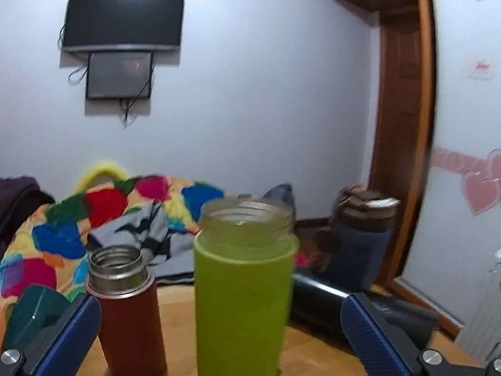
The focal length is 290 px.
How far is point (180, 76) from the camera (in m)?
1.692
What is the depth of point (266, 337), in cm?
16.3
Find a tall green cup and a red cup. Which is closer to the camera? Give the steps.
Tall green cup: pixel (243, 314), depth ≈ 15.4 cm
Red cup: pixel (128, 317), depth ≈ 20.6 cm
Compare the depths: 15.4 < 20.6
Closer: tall green cup
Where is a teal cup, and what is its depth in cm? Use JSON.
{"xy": [34, 321], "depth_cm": 21.9}
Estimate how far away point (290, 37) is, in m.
1.813
